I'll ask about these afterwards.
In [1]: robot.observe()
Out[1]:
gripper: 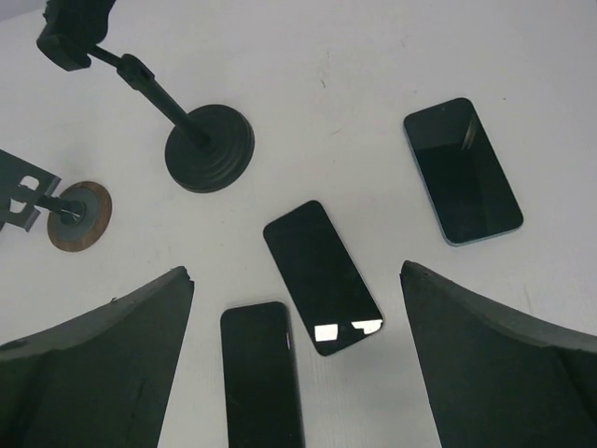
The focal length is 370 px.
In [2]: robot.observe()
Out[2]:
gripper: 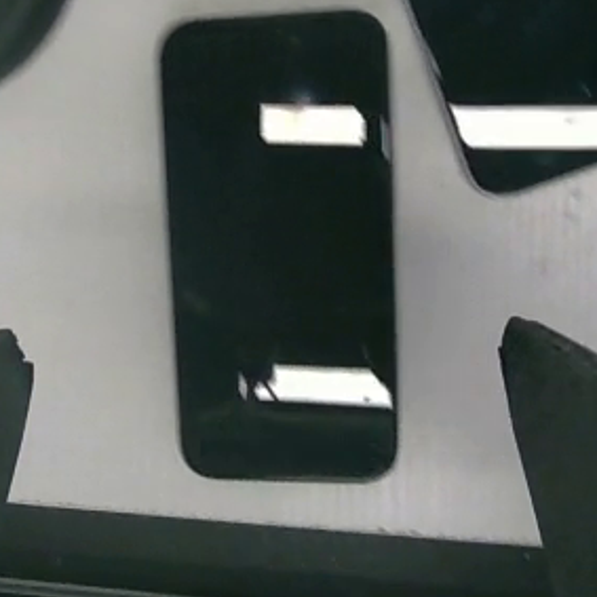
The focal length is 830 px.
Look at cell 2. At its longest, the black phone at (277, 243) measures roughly 146 millimeters.
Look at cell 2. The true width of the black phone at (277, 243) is 69 millimeters.
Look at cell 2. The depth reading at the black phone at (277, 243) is 256 millimeters.
